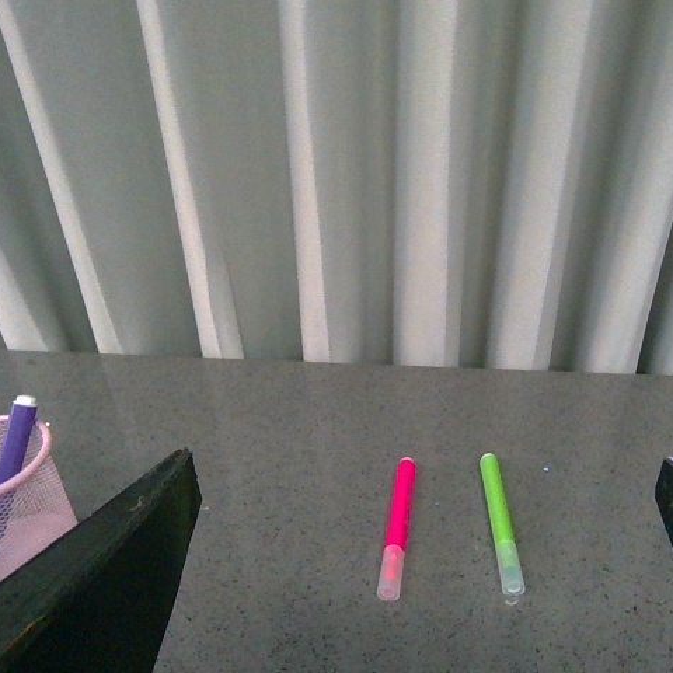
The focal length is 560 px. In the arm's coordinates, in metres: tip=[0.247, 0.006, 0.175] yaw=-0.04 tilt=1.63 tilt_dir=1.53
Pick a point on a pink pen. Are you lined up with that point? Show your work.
Pink pen: pixel (397, 526)
Spot straight below the gripper: below the picture
Gap right in the picture ≈ 0.003 m
Gap up in the picture ≈ 0.233 m
Picture right, in the arm's axes = (cos(yaw), sin(yaw)) = (cos(-0.04), sin(-0.04)) = (0.999, -0.040)
Picture up, in the arm's axes = (-sin(yaw), cos(yaw)) = (0.040, 0.999)
Move = gap right * picture right + gap up * picture up = 0.003 * (0.999, -0.040) + 0.233 * (0.040, 0.999) = (0.012, 0.233) m
Goal = tip + move = (0.247, 0.006) + (0.012, 0.233) = (0.259, 0.239) m
Distance to move = sqrt(0.012^2 + 0.233^2) = 0.233 m
Lined up (within 0.02 m)? 0.233 >= 0.02, so no
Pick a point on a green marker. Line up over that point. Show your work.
Green marker: pixel (499, 536)
Spot straight below the gripper: below the picture
Gap right in the picture ≈ 0.078 m
Gap up in the picture ≈ 0.224 m
Picture right, in the arm's axes = (cos(yaw), sin(yaw)) = (cos(-0.04), sin(-0.04)) = (0.999, -0.040)
Picture up, in the arm's axes = (-sin(yaw), cos(yaw)) = (0.040, 0.999)
Move = gap right * picture right + gap up * picture up = 0.078 * (0.999, -0.040) + 0.224 * (0.040, 0.999) = (0.087, 0.221) m
Goal = tip + move = (0.247, 0.006) + (0.087, 0.221) = (0.334, 0.227) m
Distance to move = sqrt(0.087^2 + 0.221^2) = 0.238 m
Lined up before the move (within 0.02 m)? 0.238 >= 0.02, so no
